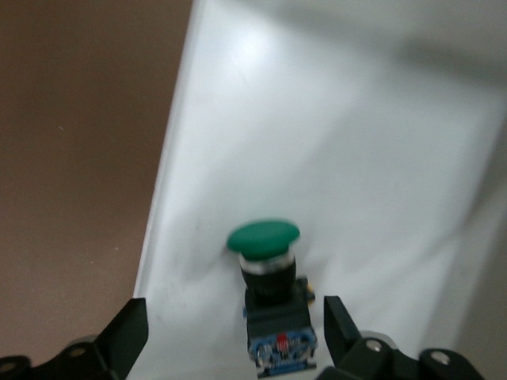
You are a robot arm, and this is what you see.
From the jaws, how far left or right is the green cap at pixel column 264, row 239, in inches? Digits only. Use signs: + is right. 0.7
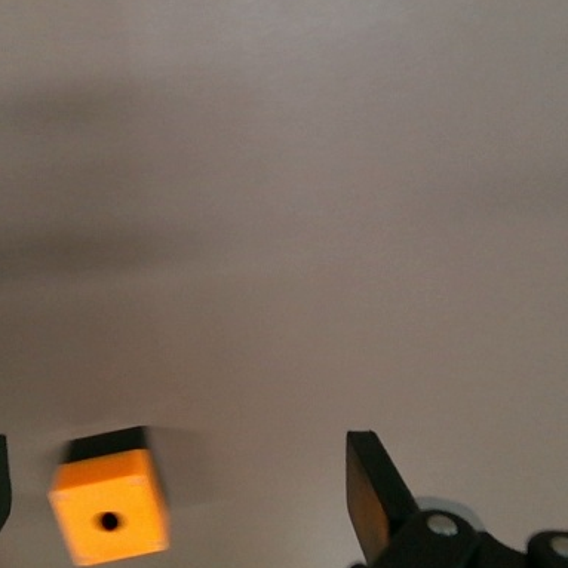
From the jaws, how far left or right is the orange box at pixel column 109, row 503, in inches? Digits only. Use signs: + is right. -2.8
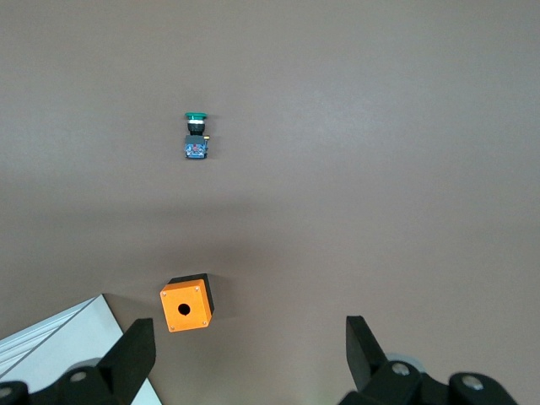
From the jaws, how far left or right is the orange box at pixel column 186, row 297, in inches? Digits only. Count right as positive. -5.3
